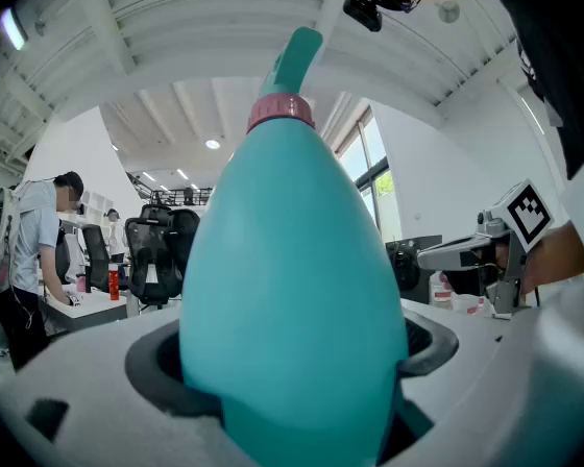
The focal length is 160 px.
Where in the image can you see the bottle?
(290, 294)

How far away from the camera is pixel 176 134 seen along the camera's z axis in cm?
501.7

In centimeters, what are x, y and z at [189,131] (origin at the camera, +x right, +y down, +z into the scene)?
(-422.8, -405.4, 505.7)

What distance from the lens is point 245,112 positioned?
4.63m

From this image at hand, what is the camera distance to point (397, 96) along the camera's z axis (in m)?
1.23

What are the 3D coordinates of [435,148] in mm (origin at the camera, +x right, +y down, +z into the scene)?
(2124, -1248, 1621)

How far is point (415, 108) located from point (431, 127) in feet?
2.18

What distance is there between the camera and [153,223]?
105.9 centimetres

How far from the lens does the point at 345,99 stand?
3.33m

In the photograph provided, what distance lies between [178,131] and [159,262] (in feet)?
22.10

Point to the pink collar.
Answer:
[280, 111]

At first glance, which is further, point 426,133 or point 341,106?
point 341,106

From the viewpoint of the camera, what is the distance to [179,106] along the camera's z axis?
151.72 inches

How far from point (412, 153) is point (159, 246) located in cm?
360.7

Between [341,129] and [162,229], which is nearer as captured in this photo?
[162,229]

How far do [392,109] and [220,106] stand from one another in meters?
5.31

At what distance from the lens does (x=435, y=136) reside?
1.56m

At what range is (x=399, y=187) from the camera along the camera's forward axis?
245.8 centimetres

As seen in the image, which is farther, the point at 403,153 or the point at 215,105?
the point at 215,105
